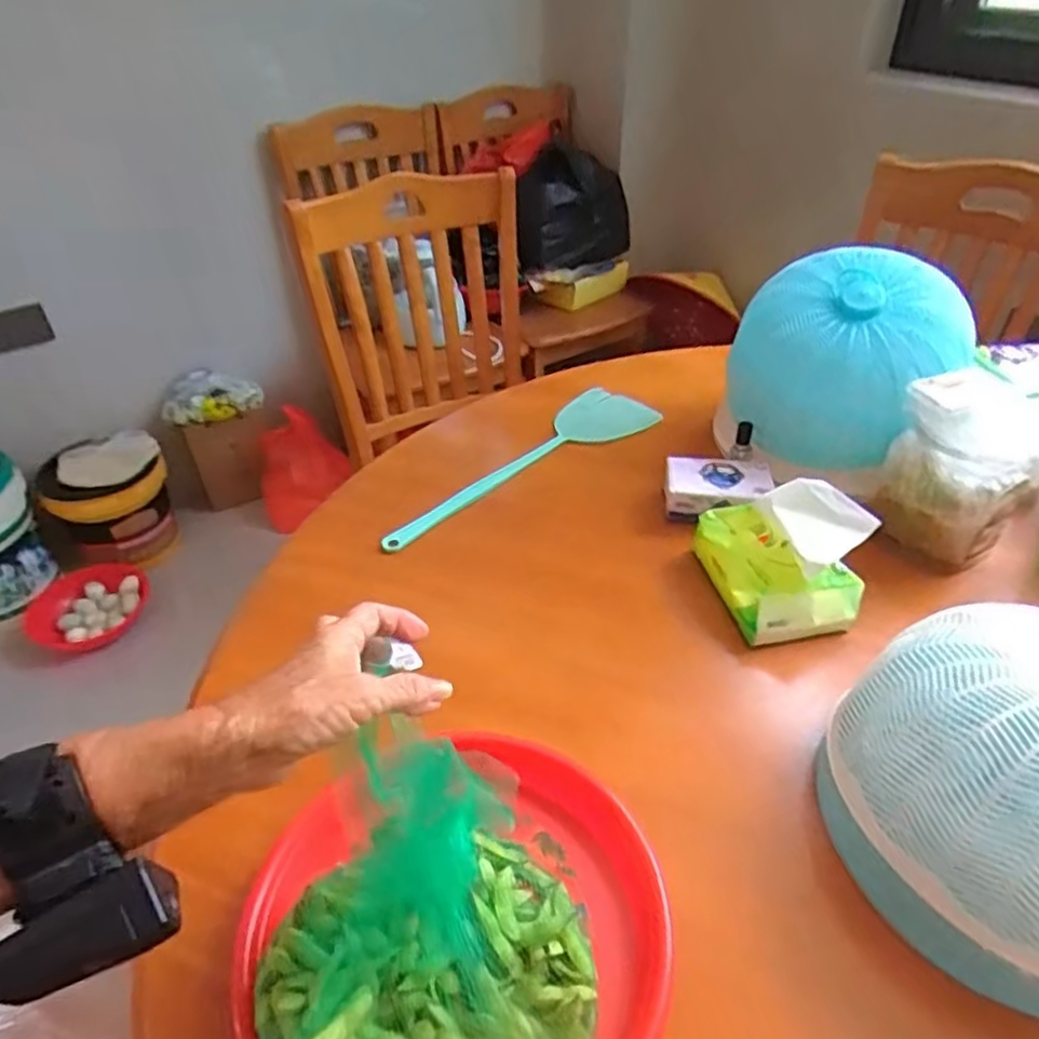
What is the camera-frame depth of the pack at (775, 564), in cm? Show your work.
Opposite edges: (695, 527), (880, 525)
Actual span parallel to the image plane ≈ 16.8 cm
Span in pixels = √((880 − 695)² + (527 − 525)²) = 185 px
Focal length ≈ 740 px
Depth = focal length × actual span / span in pixels = 740 × 16.8 / 185 = 67.2 cm
